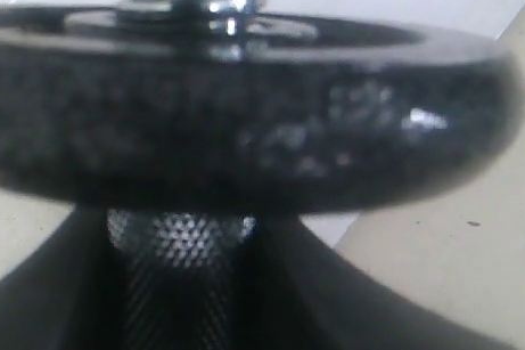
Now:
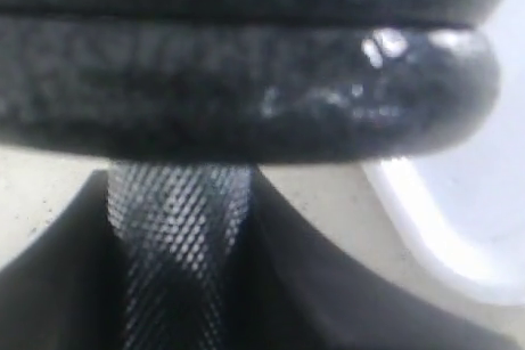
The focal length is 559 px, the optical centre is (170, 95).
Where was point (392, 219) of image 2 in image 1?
hidden
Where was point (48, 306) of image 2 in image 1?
on the gripper
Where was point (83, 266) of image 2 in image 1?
on the gripper
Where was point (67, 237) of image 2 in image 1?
on the gripper
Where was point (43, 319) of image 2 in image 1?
on the gripper
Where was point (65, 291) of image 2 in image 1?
on the gripper
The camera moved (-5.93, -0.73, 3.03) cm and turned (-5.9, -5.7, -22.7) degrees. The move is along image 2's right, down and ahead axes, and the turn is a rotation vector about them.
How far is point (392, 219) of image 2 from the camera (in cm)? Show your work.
Match in image 1: hidden, so can't triangulate
Depth by eye ≈ 20.7 cm
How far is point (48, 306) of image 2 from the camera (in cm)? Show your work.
Match in image 1: it moves with the camera, so can't triangulate
Depth by eye ≈ 7.2 cm
